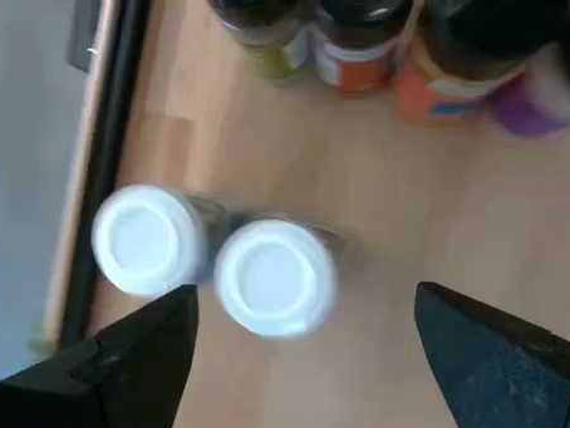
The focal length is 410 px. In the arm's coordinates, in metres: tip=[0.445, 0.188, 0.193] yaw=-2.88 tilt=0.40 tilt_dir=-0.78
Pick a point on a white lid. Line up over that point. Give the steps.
White lid: at (276, 267)
Going straight down, the gripper lands at: (318, 280)
Error right in the picture ≈ -0.015 m
Error up in the picture ≈ 0.004 m
Picture right, in the arm's axes = (cos(yaw), sin(yaw)) = (cos(-2.88), sin(-2.88)) = (-0.966, -0.259)
Picture up, in the arm's axes = (-sin(yaw), cos(yaw)) = (0.259, -0.966)
Move = error right × picture right + error up × picture up = -0.015 × (-0.966, -0.259) + 0.004 × (0.259, -0.966) = (0.016, 0.000) m
Goal = tip + move = (0.445, 0.188) + (0.016, 0.000) = (0.461, 0.188) m
Length of the move = √(0.016² + 0.000²) = 0.016 m
Lined up to begin with (within 0.02 m)? 0.016 < 0.02, so yes
